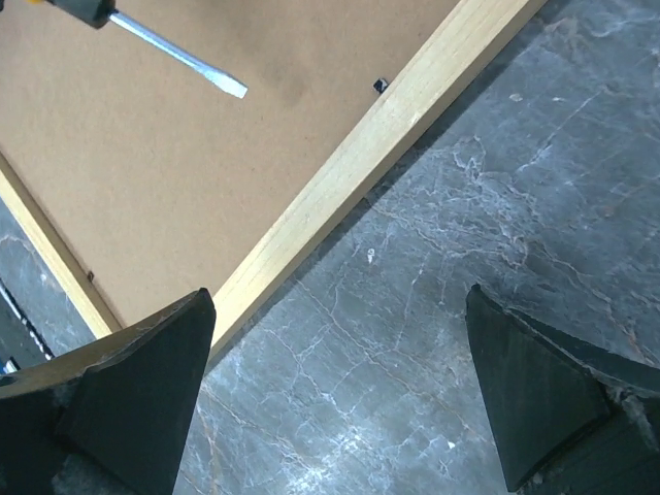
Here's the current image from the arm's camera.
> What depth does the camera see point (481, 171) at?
0.147 m
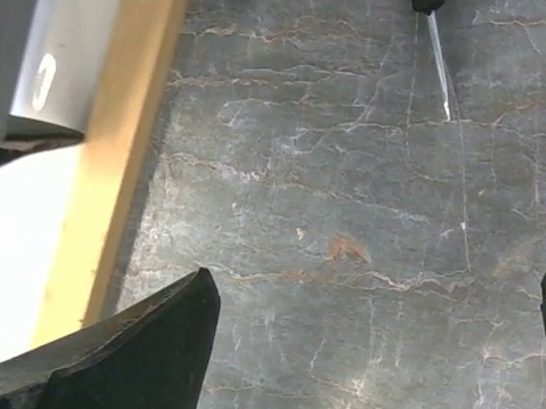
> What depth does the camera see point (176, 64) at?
0.269 m
